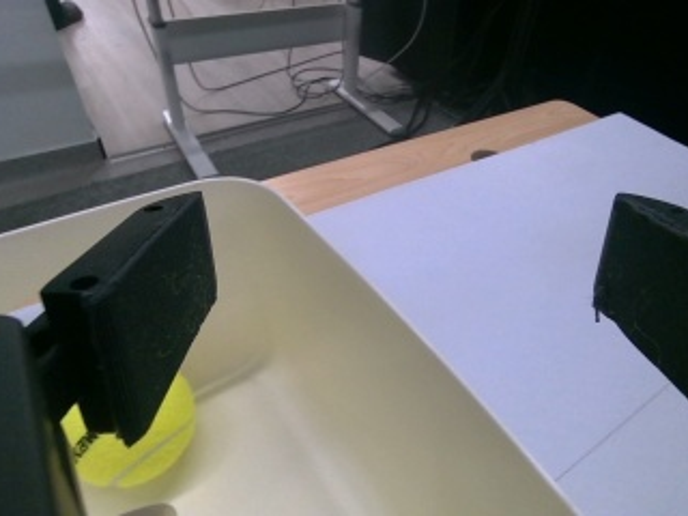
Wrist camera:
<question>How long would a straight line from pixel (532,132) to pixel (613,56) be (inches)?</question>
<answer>Roughly 36.4 inches.</answer>
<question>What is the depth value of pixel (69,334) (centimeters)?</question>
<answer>Roughly 6.8 centimeters.</answer>
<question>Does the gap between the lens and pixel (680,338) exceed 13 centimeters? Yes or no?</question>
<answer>No.</answer>
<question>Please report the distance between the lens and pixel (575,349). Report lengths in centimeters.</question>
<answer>Roughly 34.9 centimeters.</answer>
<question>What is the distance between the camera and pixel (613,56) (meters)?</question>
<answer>Roughly 1.300 meters.</answer>
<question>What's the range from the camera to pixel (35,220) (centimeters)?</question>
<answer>Roughly 143.2 centimeters.</answer>
